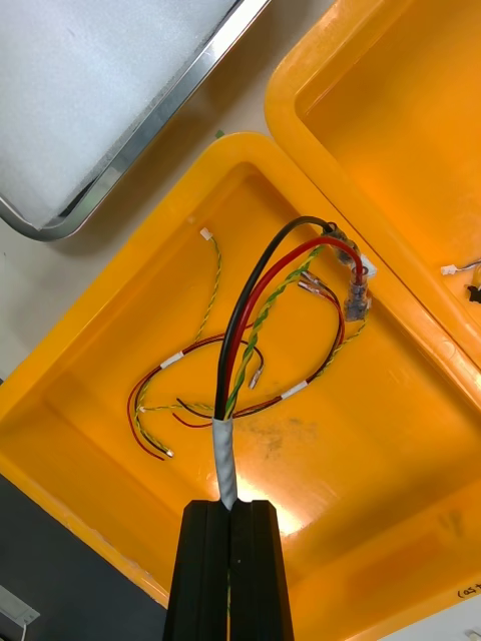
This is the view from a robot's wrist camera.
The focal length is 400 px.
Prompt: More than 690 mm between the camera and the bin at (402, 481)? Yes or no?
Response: no

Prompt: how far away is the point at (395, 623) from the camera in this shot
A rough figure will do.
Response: 292 mm

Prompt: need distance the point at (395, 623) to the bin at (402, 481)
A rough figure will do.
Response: 101 mm

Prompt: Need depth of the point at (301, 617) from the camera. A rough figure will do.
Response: 349 mm

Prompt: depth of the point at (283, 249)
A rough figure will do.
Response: 278 mm

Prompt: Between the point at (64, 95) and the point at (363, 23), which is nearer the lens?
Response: the point at (363, 23)

